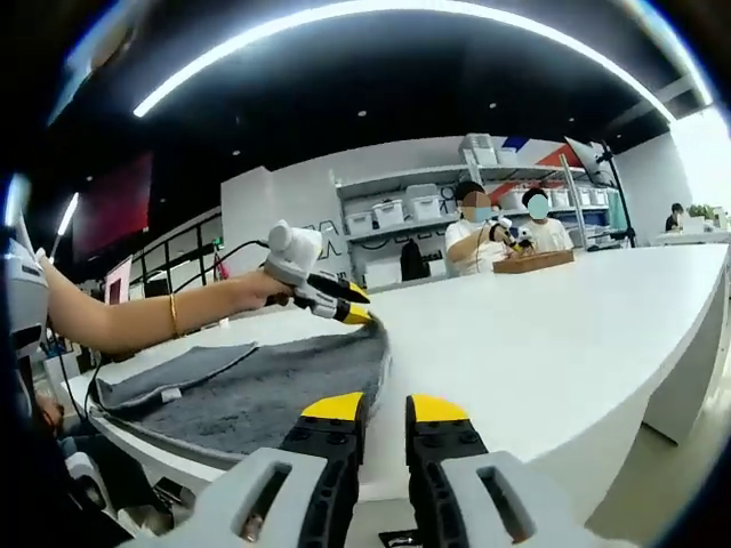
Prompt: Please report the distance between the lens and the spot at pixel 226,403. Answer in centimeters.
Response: 19.4 cm.

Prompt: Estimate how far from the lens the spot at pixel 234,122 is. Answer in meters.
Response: 1.817 m.

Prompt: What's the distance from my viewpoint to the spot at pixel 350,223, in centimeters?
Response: 254.2 cm.

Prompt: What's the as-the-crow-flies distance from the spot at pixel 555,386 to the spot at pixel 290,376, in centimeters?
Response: 27.5 cm.

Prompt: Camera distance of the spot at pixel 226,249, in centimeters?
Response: 274.8 cm.

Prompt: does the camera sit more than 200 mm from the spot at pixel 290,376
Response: Yes.

